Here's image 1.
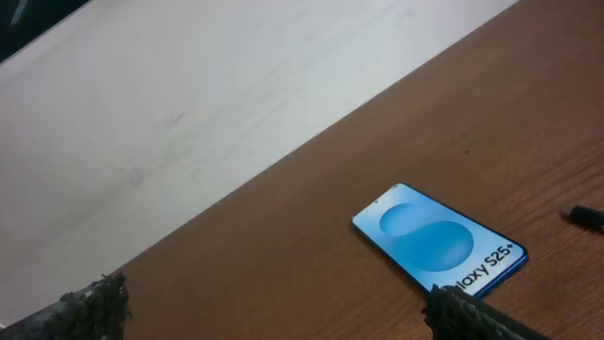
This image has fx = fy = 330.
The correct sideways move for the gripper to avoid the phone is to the left.
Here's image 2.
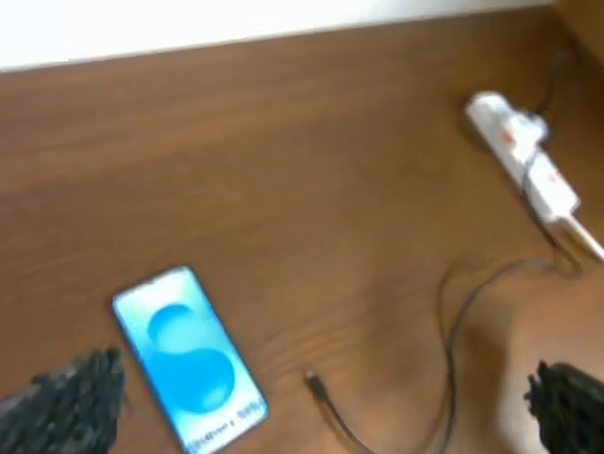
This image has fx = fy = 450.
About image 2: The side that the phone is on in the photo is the left.
